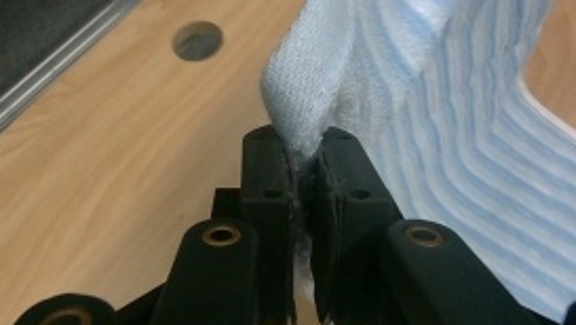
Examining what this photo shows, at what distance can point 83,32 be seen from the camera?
1210 millimetres

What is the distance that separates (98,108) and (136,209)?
111 mm

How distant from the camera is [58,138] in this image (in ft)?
1.294

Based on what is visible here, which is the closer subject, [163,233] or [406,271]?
[406,271]

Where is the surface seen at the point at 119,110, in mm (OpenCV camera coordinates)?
(-154, -47, 404)

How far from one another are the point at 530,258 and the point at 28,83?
1202 mm

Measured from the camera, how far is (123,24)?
449 millimetres

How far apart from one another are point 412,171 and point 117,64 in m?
0.290

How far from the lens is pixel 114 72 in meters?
0.423

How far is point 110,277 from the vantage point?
0.341m

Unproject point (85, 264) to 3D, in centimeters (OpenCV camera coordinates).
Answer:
(-15.8, 8.0, 34.5)

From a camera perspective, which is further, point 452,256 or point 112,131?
point 112,131

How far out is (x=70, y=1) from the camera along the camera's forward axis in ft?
4.217

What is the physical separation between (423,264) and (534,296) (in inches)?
11.97

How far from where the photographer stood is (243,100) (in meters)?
0.403

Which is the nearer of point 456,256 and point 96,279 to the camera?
point 456,256

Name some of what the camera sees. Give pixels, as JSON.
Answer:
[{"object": "metal strip", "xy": [17, 108]}]

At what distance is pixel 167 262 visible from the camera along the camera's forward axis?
0.344 m
